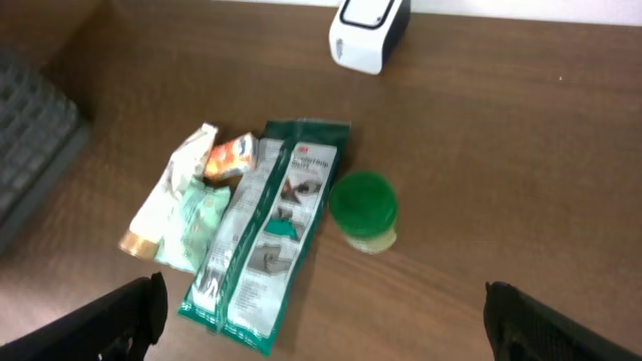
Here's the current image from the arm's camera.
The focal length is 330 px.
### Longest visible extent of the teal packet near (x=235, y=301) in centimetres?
Approx. 29.7 cm.

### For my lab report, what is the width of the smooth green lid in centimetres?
Approx. 6.2 cm.

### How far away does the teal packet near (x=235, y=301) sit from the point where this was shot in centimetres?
Approx. 37.5 cm.

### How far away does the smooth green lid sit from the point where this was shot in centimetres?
Approx. 31.5 cm.

